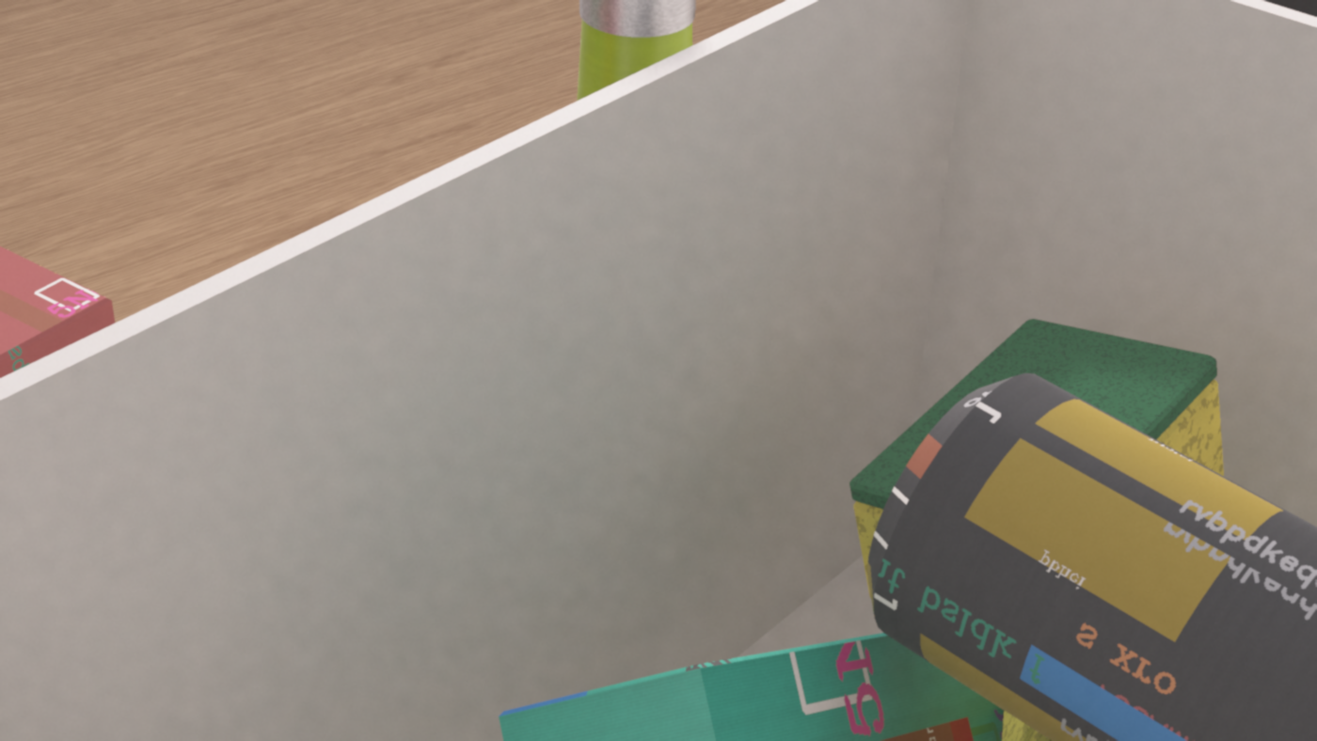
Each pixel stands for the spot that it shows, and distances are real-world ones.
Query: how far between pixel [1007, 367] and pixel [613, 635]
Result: ~13.2 cm
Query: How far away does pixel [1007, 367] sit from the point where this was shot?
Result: ~52.7 cm
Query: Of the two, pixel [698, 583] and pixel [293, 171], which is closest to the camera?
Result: pixel [698, 583]
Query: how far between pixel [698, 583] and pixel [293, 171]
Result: ~232.7 cm
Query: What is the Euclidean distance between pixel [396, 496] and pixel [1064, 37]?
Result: ~23.6 cm
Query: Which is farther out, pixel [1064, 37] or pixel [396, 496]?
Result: pixel [1064, 37]
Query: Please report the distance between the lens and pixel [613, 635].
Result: ~54.9 cm
